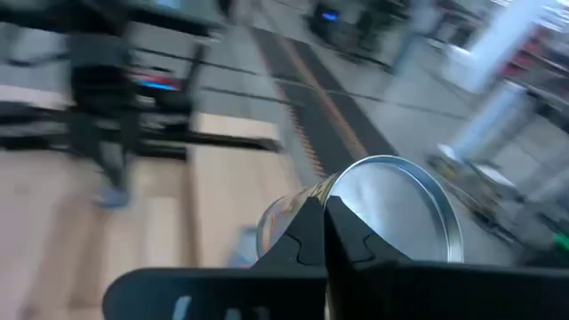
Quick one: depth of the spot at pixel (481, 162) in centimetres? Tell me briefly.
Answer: Somewhere near 286.5 cm.
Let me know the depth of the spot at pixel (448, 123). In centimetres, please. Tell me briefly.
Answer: Looks like 359.9 cm.
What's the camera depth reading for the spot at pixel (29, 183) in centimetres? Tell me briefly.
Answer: Estimated at 44.3 cm.
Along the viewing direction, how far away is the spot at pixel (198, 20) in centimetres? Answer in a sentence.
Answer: That's 78.3 cm.
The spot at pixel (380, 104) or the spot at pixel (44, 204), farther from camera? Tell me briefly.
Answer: The spot at pixel (380, 104), I'd say.
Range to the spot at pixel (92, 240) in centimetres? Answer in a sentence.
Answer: I'd estimate 41.6 cm.
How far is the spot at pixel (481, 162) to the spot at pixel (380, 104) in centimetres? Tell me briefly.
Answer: roughly 118.7 cm
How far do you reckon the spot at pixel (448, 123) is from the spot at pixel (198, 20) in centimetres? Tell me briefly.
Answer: Straight line: 361.4 cm.
